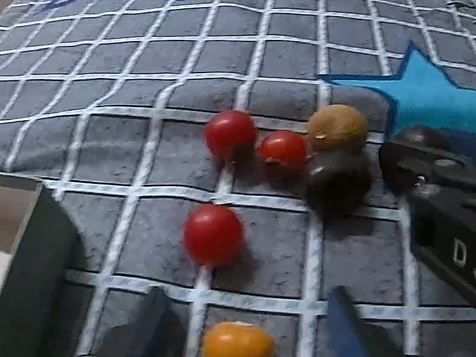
Viewing this photo on a small screen that starts at the top and scrolls down, which of the orange at (238, 350) or the red cherry tomato at (212, 229) comes into view last?
A) the orange B) the red cherry tomato
A)

To crop the orange at (238, 350) out of the photo while keeping the red cherry tomato at (212, 229), which edge should you trim from: bottom or top?
A) bottom B) top
A)

